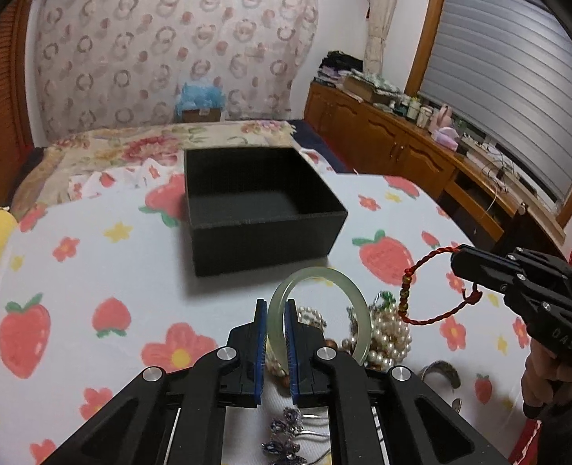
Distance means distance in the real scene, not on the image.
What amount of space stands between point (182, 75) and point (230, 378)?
6.840 feet

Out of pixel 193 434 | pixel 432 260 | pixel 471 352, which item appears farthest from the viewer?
pixel 432 260

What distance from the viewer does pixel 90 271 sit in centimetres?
16.4

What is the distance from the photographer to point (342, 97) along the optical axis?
1678mm

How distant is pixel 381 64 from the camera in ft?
5.288

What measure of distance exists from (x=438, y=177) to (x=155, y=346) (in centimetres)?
141.6

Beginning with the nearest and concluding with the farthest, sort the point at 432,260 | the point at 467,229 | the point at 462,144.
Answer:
1. the point at 432,260
2. the point at 467,229
3. the point at 462,144

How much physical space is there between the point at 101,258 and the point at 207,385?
0.191 meters

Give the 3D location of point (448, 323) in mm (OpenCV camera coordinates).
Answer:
(178, 95, 205)

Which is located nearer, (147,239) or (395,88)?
(147,239)

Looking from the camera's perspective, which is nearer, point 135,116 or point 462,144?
point 462,144

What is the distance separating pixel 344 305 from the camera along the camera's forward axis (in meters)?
0.200

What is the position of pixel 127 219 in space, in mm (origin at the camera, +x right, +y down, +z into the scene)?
(-169, -16, 218)

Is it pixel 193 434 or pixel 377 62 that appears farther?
pixel 377 62

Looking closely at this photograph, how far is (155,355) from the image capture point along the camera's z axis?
134 mm

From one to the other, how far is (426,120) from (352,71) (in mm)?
651

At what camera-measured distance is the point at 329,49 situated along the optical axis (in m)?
1.747

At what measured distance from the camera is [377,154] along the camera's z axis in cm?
150.1

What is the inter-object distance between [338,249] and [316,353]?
18.0 centimetres

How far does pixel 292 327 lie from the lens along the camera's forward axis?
0.311 feet

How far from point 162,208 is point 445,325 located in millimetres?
334

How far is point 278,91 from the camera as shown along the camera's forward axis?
1881 mm

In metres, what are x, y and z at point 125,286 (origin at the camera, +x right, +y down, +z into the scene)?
(-0.134, 0.043, 0.166)
